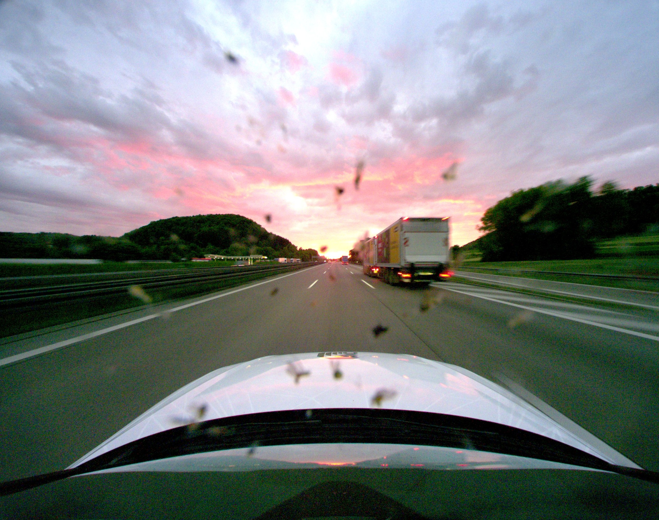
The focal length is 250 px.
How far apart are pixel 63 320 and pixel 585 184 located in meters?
74.7

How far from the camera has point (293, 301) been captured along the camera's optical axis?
9950 mm

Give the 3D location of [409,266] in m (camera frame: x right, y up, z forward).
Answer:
(3.61, -0.39, 11.81)

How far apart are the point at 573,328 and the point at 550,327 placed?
38cm

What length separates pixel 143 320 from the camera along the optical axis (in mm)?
6783

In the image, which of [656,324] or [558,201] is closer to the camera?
[656,324]

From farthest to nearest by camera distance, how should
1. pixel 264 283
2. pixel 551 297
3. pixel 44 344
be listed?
pixel 264 283 > pixel 551 297 > pixel 44 344

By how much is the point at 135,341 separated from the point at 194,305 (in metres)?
4.08

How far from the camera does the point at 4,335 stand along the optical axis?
4920 mm

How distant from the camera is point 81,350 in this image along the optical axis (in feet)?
14.8

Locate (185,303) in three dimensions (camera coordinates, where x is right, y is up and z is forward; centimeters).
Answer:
(-597, -178, 989)

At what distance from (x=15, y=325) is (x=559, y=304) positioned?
15.0m

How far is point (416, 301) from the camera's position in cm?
951

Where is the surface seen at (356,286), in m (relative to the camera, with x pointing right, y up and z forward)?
(1.44, -1.75, 15.91)

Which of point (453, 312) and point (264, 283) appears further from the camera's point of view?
point (264, 283)

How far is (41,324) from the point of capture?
224 inches

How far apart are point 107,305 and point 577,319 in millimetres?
13208

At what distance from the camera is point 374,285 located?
53.0 ft

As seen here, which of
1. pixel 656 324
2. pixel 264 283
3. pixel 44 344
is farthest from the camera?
pixel 264 283

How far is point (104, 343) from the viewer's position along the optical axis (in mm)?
4892

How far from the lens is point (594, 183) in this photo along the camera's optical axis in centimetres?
4965

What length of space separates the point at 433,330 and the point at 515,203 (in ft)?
277

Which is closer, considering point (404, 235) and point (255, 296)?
point (255, 296)
